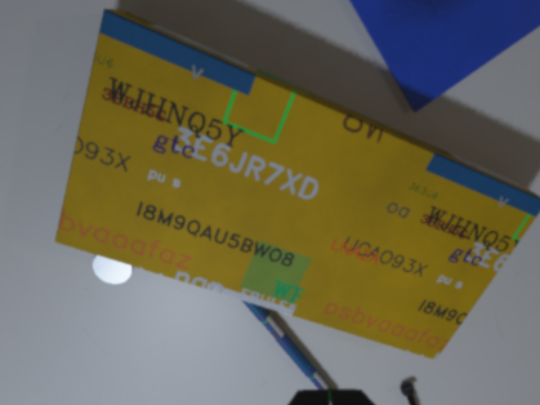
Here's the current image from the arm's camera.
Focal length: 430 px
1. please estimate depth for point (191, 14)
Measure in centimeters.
about 21 centimetres
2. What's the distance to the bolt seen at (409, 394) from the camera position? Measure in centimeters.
about 29 centimetres
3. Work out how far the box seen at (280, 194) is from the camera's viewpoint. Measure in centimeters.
about 21 centimetres
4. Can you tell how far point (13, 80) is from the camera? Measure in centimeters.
about 22 centimetres
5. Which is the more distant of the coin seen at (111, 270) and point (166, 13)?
the coin seen at (111, 270)
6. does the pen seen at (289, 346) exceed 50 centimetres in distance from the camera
no
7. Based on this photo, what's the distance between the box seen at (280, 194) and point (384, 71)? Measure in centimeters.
about 8 centimetres
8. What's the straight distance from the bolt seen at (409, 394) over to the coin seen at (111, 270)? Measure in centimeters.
about 22 centimetres
